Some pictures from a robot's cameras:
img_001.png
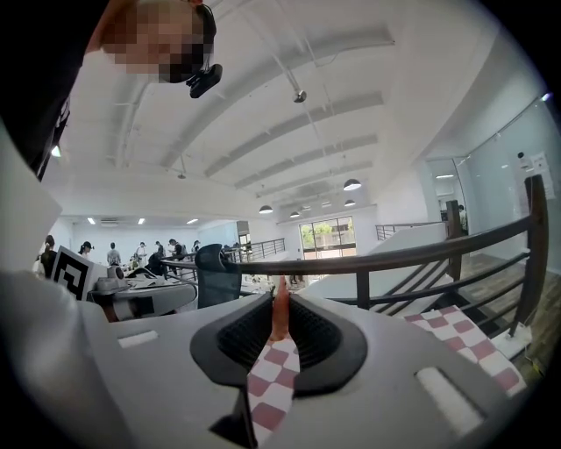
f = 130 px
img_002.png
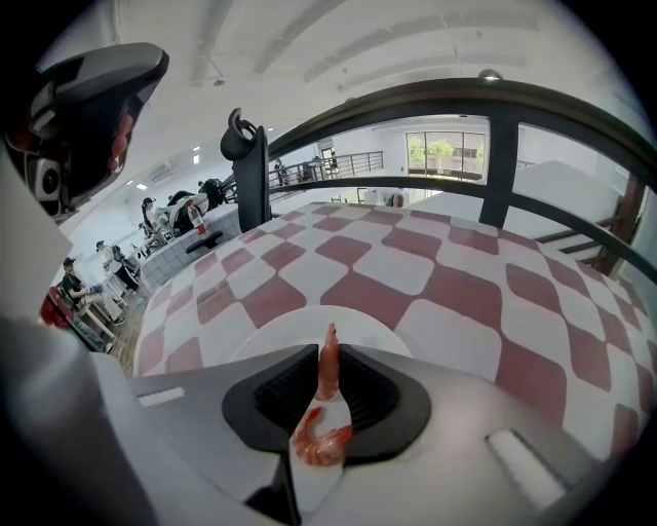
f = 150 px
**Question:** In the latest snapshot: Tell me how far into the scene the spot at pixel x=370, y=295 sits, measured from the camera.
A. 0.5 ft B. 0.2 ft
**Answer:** A. 0.5 ft

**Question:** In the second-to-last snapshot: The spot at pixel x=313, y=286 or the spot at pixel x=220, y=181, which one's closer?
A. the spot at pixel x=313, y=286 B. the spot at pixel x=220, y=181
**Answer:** A. the spot at pixel x=313, y=286

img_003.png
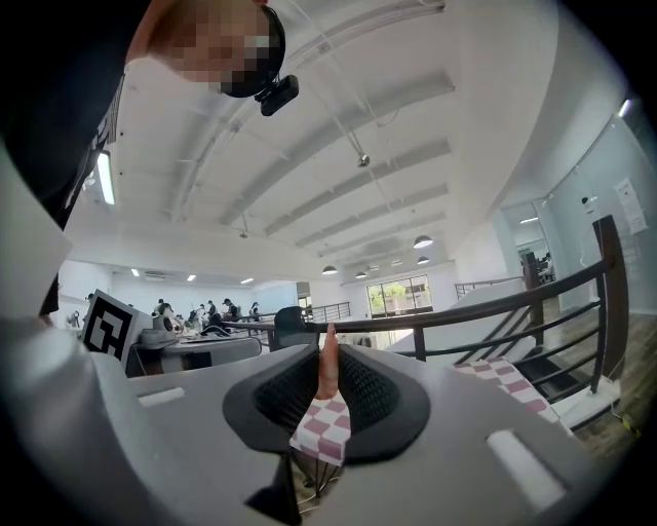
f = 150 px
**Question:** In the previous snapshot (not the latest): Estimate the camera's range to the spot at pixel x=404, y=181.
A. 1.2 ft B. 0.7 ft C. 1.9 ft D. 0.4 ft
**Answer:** A. 1.2 ft

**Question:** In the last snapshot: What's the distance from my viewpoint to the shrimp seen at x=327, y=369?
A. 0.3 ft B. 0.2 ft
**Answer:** A. 0.3 ft

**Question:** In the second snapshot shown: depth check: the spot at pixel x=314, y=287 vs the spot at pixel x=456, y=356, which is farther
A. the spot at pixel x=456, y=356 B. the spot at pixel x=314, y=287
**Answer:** B. the spot at pixel x=314, y=287

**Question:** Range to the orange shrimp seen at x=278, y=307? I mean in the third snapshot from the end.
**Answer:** 0.3 ft

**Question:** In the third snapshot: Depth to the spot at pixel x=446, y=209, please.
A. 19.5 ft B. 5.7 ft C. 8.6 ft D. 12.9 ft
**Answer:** D. 12.9 ft

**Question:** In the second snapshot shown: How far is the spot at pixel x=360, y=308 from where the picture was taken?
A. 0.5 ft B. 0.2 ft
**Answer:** A. 0.5 ft

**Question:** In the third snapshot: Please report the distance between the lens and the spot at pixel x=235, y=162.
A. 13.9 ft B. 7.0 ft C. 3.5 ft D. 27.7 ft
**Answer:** B. 7.0 ft

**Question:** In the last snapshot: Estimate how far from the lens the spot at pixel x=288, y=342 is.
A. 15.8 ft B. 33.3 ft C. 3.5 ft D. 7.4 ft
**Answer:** C. 3.5 ft

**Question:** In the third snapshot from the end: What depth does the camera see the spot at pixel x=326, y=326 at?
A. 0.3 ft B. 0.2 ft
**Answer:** B. 0.2 ft

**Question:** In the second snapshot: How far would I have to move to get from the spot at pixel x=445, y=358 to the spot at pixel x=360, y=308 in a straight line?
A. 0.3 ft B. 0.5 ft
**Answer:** A. 0.3 ft

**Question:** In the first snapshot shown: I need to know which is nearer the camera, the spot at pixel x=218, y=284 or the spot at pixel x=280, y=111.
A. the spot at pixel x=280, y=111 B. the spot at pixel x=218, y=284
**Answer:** B. the spot at pixel x=218, y=284

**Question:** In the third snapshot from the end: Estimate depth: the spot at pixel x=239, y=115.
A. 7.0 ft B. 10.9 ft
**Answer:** A. 7.0 ft

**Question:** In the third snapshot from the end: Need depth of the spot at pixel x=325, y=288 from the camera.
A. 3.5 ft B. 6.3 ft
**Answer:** B. 6.3 ft

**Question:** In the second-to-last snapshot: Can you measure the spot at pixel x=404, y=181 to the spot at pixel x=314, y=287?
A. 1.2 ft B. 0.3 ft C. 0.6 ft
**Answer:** A. 1.2 ft

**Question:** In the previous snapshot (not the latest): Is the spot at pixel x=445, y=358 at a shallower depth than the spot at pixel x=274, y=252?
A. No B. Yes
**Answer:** B. Yes

